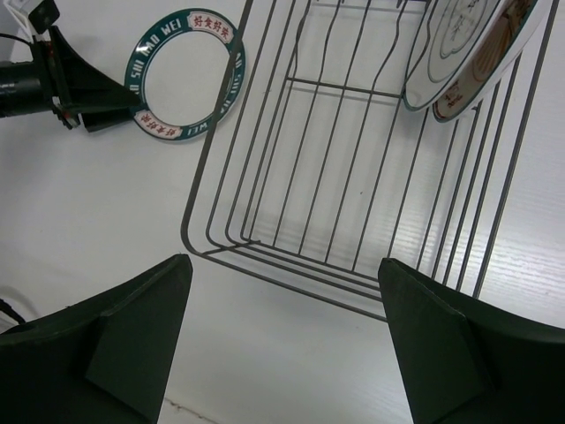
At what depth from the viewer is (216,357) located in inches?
16.29

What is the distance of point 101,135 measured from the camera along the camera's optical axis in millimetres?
497

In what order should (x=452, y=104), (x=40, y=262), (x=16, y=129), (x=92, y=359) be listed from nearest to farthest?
(x=92, y=359), (x=452, y=104), (x=40, y=262), (x=16, y=129)

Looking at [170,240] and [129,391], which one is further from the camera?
[170,240]

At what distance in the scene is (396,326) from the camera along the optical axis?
12.8 centimetres

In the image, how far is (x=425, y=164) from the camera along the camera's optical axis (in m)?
0.370

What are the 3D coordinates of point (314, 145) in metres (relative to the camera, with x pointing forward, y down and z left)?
(0.407, -0.083, -0.030)

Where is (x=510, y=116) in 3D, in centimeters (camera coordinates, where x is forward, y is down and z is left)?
(35.0, -10.2, -22.6)

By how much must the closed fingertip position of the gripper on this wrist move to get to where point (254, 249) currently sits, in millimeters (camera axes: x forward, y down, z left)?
(265, 18, 38)

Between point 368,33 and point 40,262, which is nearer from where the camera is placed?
point 368,33

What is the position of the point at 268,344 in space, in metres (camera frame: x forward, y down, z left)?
(0.398, 0.147, 0.023)

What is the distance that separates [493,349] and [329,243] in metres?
0.322

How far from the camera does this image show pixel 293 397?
38.3 centimetres

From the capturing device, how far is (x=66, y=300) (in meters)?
0.485

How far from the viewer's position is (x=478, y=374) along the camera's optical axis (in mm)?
73

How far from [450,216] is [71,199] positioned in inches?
19.88

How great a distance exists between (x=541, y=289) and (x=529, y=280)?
0.50 inches

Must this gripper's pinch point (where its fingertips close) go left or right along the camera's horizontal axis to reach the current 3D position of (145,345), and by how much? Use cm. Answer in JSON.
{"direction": "left", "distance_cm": 4.0}

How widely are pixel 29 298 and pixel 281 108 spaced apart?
1.494ft

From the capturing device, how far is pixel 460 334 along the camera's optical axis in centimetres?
8.1

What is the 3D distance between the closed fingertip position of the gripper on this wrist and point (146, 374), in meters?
0.066

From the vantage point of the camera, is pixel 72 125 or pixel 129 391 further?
pixel 72 125

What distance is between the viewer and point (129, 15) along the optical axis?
50.6cm

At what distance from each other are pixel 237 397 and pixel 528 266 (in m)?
0.341

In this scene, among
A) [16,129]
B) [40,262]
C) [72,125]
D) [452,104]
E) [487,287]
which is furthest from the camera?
[16,129]

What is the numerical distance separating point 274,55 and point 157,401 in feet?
1.361

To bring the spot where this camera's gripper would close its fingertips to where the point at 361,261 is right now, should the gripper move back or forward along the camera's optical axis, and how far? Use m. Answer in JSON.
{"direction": "forward", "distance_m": 0.229}
